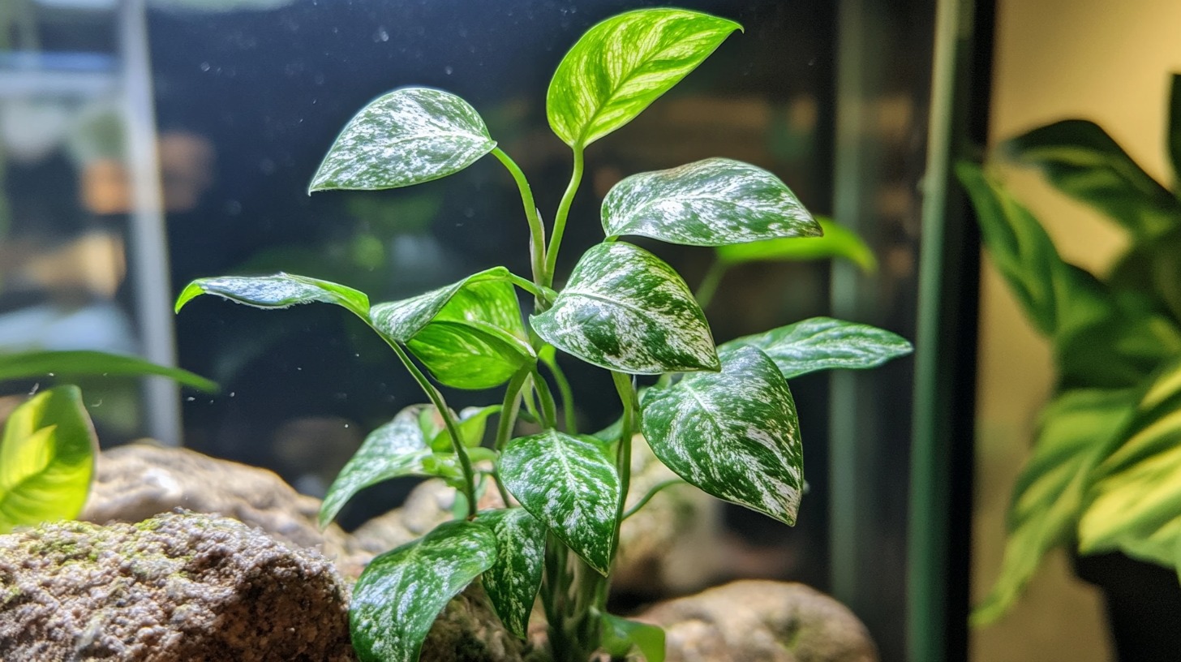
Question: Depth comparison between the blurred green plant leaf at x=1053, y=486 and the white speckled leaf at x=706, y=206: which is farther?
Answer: the blurred green plant leaf

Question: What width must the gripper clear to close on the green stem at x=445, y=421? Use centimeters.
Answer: about 0.3 cm

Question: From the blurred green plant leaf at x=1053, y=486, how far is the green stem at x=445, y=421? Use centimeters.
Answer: about 28.4 cm

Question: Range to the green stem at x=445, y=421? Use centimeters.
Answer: about 27.0 cm

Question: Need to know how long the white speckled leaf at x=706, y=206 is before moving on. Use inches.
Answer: about 2.3 in

